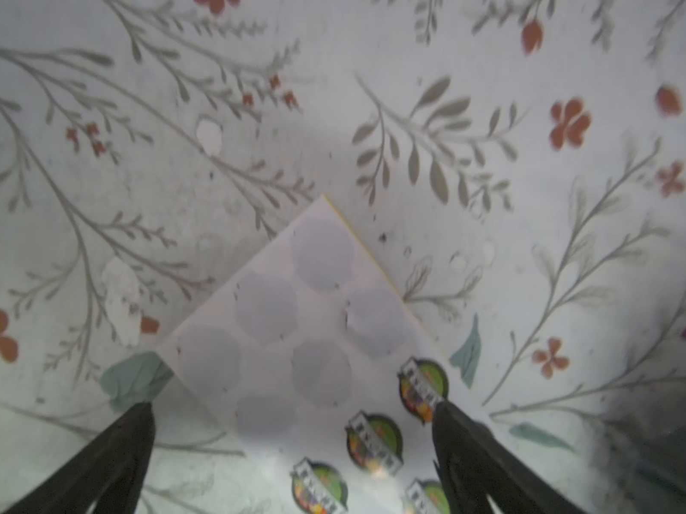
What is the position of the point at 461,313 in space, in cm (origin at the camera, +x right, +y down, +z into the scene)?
(4.0, 1.8, 10.7)

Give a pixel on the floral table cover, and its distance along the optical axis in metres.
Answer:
[87,133], 0.077 metres

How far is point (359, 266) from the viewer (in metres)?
0.098

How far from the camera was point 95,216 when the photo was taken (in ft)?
0.261

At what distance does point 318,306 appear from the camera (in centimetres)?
9.6

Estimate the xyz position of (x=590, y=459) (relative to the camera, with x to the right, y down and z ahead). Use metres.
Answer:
(0.089, 0.070, 0.121)

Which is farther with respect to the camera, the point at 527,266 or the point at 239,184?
the point at 527,266

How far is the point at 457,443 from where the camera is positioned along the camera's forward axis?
0.294ft

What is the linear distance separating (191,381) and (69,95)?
0.302 ft

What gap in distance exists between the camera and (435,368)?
4.18 inches

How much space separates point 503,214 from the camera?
0.353 feet

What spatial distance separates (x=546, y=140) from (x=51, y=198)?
6.38 inches

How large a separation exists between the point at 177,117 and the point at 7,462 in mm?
119

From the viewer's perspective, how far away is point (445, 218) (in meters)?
0.103

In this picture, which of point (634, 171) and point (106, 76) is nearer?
point (106, 76)

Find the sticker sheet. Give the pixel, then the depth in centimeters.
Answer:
(266, 311), 9.2 centimeters

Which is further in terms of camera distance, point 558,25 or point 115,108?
point 558,25

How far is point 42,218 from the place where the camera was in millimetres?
76

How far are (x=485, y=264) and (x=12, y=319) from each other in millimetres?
156
